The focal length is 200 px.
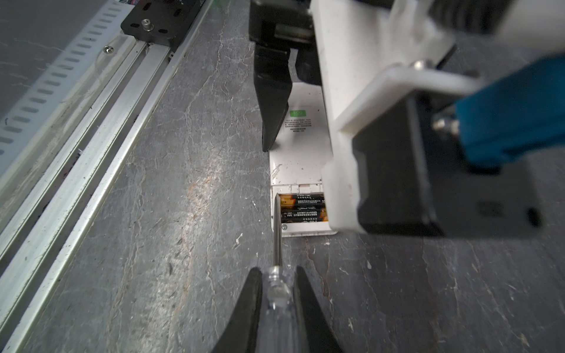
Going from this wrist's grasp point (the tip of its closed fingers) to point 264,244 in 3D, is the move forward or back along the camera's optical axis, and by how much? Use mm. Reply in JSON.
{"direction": "forward", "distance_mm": 62}

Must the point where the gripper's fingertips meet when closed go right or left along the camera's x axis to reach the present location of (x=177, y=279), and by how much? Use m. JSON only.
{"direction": "left", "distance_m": 0.072}

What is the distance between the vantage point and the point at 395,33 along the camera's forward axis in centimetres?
6.6

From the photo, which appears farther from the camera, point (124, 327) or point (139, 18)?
point (139, 18)

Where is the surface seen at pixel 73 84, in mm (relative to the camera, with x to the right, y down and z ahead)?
(-214, -82, 207)

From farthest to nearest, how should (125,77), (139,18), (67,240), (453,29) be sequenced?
1. (139,18)
2. (125,77)
3. (67,240)
4. (453,29)

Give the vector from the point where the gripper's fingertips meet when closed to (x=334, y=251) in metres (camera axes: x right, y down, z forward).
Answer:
(0.046, 0.011, 0.062)

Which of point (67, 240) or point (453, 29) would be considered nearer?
point (453, 29)

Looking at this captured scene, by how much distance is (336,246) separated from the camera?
158 millimetres

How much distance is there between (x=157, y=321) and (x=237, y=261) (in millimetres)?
62

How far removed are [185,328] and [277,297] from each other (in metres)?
0.10

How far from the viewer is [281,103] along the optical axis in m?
0.12

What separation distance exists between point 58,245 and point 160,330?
10.3 cm

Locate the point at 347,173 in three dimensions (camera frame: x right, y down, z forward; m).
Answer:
(0.022, 0.002, 0.062)

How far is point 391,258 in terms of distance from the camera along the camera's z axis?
15.7 cm

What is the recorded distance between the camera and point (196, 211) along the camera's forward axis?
16.4 cm

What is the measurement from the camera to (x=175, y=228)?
0.16m

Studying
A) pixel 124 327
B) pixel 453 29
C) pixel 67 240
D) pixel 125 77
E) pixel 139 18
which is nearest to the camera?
pixel 453 29

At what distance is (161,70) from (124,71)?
3.9 cm

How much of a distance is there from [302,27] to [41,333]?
235mm

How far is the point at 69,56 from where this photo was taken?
8.71 inches

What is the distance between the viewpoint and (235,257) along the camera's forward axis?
15.2 cm

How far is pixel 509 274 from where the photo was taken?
15.6cm

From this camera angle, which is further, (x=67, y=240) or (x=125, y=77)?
(x=125, y=77)

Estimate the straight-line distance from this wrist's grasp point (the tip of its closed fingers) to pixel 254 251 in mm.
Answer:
63

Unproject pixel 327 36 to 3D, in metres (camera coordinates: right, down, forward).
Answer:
(0.018, -0.045, 0.071)

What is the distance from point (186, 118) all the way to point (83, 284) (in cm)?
14.4
